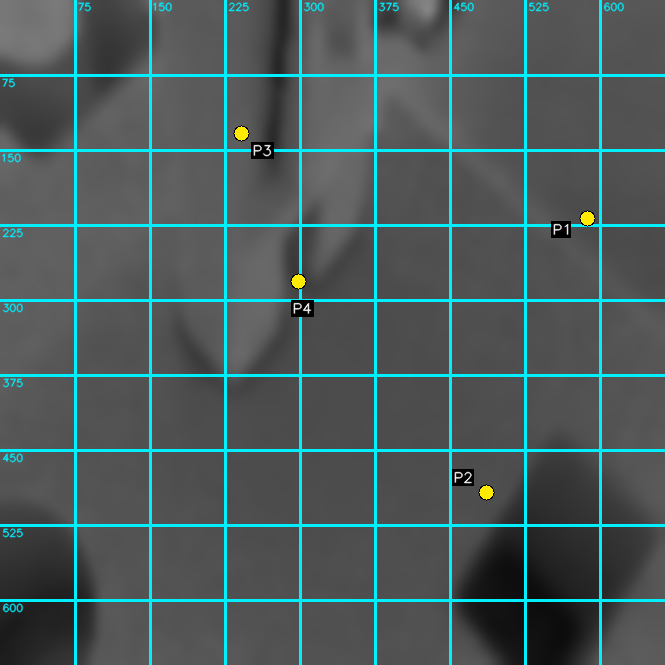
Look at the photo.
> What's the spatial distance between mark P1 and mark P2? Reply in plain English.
I get 4.2 inches.
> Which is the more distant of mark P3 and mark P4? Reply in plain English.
That would be mark P4.
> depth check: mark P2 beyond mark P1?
no
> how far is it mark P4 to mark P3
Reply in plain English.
approx 2.3 inches
